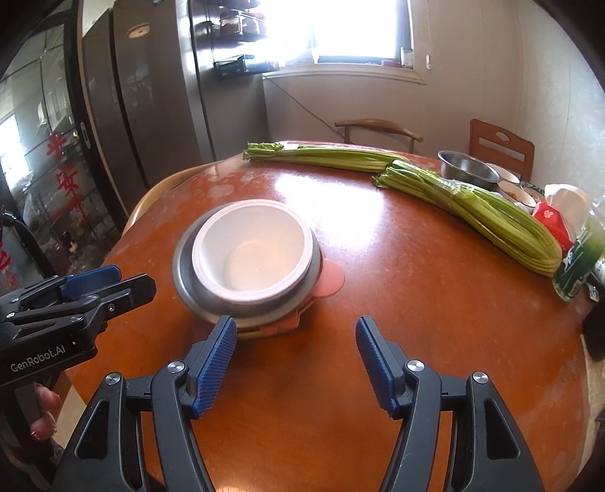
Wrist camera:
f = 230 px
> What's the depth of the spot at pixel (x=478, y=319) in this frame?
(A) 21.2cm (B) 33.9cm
A
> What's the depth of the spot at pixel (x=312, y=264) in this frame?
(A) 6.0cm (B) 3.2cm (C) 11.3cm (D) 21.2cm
D
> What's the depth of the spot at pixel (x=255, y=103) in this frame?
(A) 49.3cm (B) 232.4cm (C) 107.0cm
C
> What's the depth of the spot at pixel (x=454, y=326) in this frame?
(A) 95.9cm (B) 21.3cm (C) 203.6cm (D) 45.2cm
B
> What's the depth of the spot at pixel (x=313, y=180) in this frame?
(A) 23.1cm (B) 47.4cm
B
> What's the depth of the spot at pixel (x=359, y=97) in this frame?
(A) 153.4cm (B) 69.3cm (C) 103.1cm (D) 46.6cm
C
